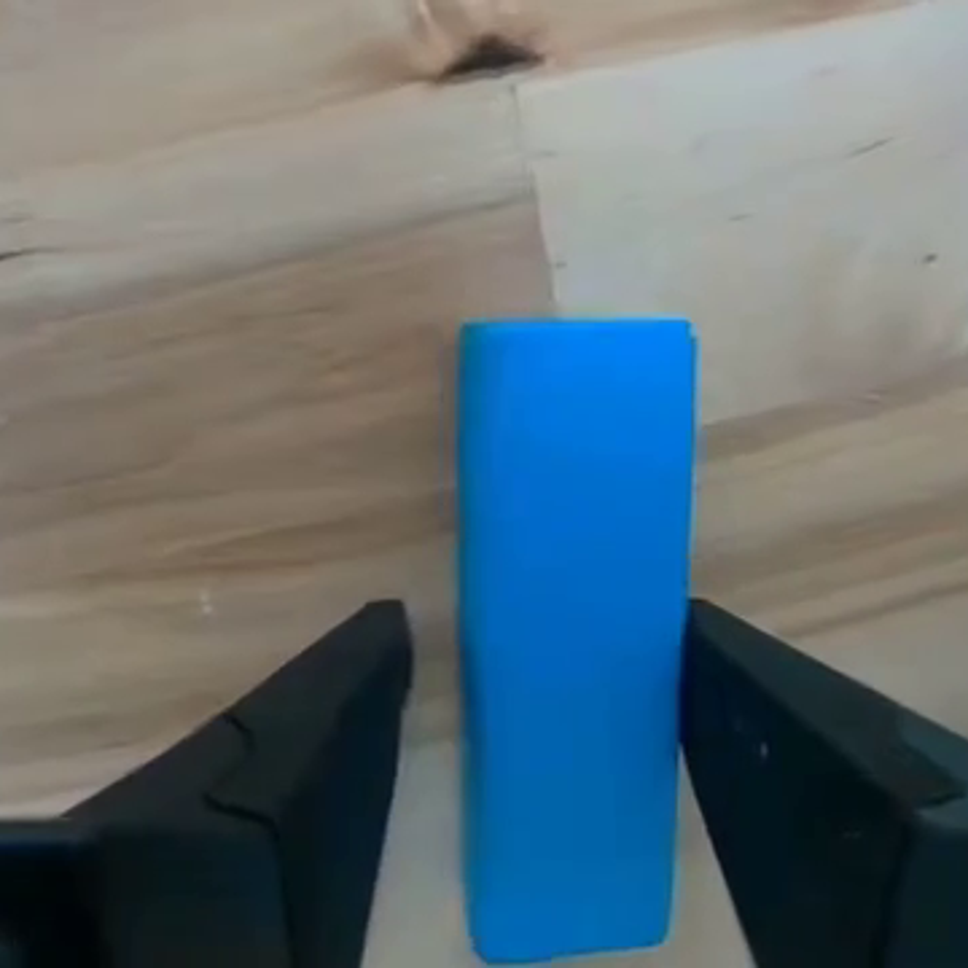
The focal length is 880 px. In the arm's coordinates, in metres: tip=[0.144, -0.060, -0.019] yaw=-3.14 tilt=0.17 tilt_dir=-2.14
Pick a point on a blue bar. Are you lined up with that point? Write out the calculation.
Blue bar: pixel (574, 633)
Going straight down, the gripper lands at: (542, 635)
Offset right in the image ≈ 0.000 m
Offset up in the image ≈ 0.006 m
Image right, in the arm's axes = (cos(yaw), sin(yaw)) = (cos(-3.14), sin(-3.14)) = (-1.000, -0.002)
Image up, in the arm's axes = (-sin(yaw), cos(yaw)) = (0.002, -1.000)
Move = offset right · image right + offset up · image up = 0.000 · (-1.000, -0.002) + 0.006 · (0.002, -1.000) = (0.000, -0.006) m
New position = tip + move = (0.144, -0.060) + (0.000, -0.006) = (0.144, -0.066) m
Length of the move = √(0.000² + (-0.006)²) = 0.006 m
Lined up (within 0.02 m)? 0.006 < 0.02, so yes
